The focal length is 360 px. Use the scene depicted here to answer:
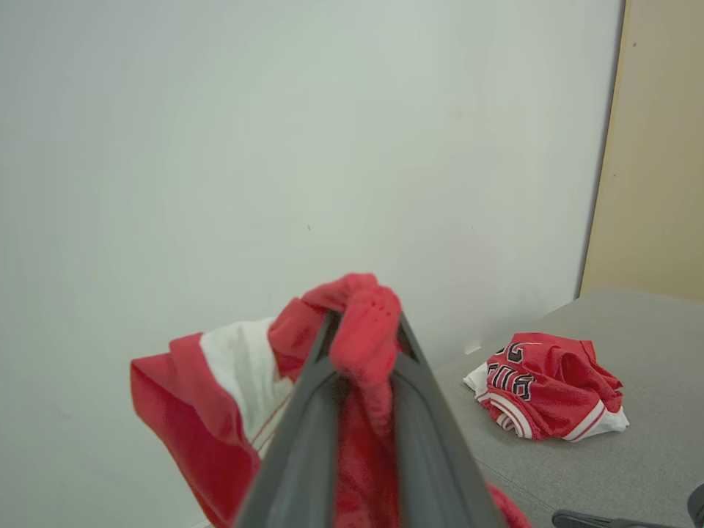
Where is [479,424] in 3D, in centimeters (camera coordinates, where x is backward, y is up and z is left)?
(-51.0, -23.8, -18.9)

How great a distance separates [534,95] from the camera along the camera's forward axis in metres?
1.05

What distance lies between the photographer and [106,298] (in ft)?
1.61

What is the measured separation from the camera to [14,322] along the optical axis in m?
0.43

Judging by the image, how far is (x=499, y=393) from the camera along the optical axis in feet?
1.62

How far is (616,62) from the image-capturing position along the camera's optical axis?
129.2cm

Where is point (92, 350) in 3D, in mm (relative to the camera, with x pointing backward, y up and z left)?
(-489, -122, 364)

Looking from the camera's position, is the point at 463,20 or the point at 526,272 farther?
the point at 526,272

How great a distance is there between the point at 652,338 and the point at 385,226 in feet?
1.98

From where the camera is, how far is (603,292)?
1.03m

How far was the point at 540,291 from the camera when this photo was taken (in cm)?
134.5

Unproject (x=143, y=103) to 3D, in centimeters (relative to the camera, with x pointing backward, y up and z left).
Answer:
(-48.3, 21.6, 27.9)

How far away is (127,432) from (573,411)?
0.64 metres

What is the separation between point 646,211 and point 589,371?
1.13 metres

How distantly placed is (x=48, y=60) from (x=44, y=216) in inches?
7.25

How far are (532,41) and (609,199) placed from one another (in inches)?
27.08

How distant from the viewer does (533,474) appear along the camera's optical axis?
429 millimetres

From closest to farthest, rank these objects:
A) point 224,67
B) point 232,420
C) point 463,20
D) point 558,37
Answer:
point 232,420 → point 224,67 → point 463,20 → point 558,37

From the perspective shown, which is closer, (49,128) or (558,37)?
(49,128)

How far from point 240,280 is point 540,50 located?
1053 mm

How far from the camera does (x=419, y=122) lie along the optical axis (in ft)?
2.62

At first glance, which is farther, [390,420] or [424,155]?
[424,155]

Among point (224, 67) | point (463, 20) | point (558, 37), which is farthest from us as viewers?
point (558, 37)
